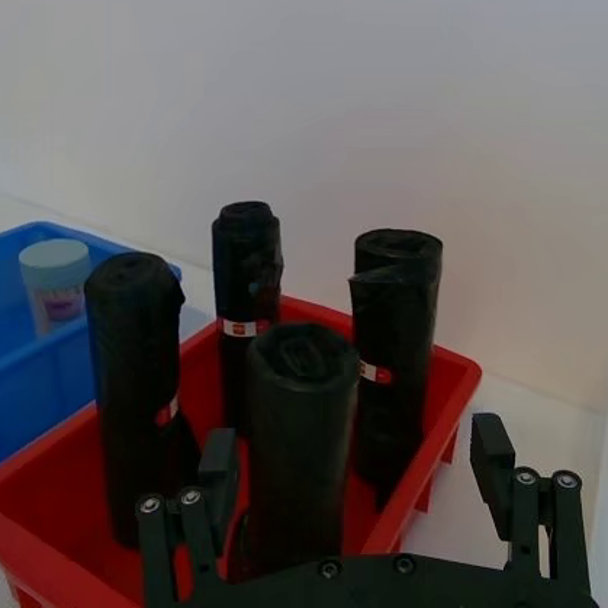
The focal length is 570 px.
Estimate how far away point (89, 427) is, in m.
0.303
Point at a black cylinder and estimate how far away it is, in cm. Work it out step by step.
Pixel: (135, 299)
Opposite edges: (97, 403), (177, 394)
Apparent size = √((177 - 97)² + (403 - 394)²) = 81 px
Physical size ≈ 3.6 cm
Distance from the camera = focal length · physical size / apparent size = 570 · 3.6 / 81 = 25.3 cm
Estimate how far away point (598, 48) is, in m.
0.354
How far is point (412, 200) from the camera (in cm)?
45.8
